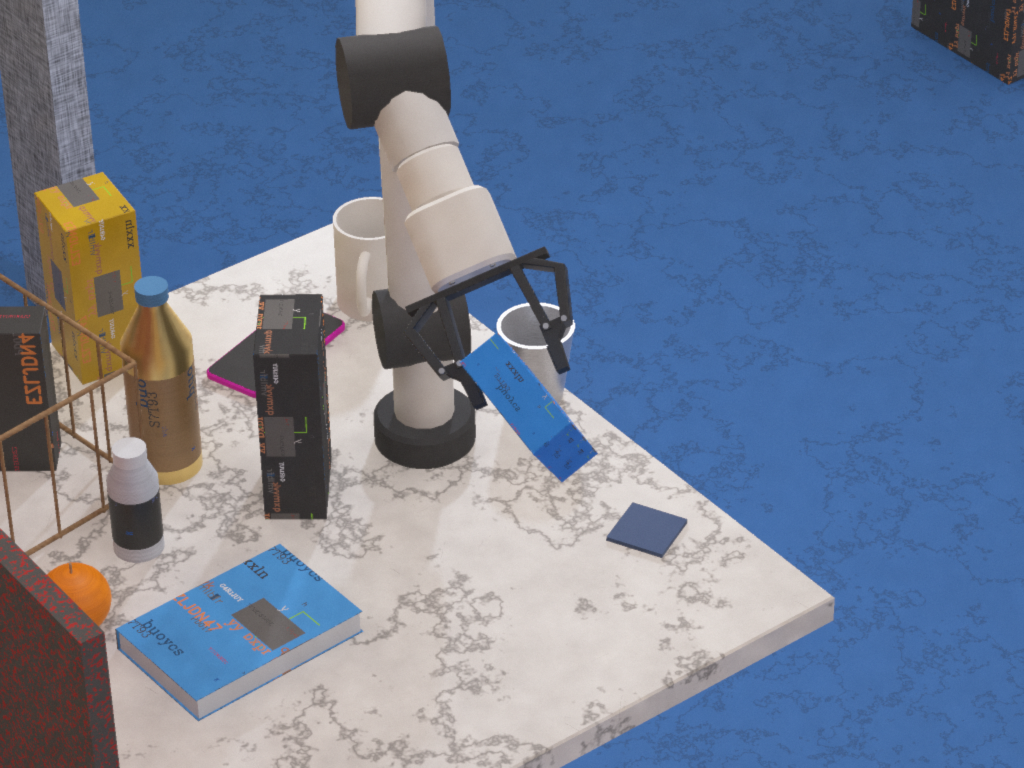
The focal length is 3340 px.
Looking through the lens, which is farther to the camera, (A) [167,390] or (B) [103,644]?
(A) [167,390]

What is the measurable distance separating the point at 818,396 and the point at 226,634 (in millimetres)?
1715

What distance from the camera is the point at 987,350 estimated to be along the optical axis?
4.520m

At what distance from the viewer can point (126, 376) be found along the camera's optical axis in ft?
9.888

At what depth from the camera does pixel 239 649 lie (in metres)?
2.854

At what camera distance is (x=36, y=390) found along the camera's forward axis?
303.2 centimetres

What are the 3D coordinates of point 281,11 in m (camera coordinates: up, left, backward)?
(0.586, 0.363, -5.252)

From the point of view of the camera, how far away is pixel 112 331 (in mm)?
3177

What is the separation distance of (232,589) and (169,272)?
1.818 meters

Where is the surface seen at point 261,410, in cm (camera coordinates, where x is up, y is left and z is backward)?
(-2.3, 22.2, -295.4)

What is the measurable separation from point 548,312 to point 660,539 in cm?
27.9

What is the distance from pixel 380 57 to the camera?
2577mm

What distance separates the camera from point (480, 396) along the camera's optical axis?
100.59 inches

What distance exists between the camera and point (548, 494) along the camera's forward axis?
305.4cm

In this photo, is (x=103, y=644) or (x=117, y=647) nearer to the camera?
(x=103, y=644)

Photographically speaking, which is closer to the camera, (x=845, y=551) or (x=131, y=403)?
(x=131, y=403)

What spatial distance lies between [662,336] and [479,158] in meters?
0.512
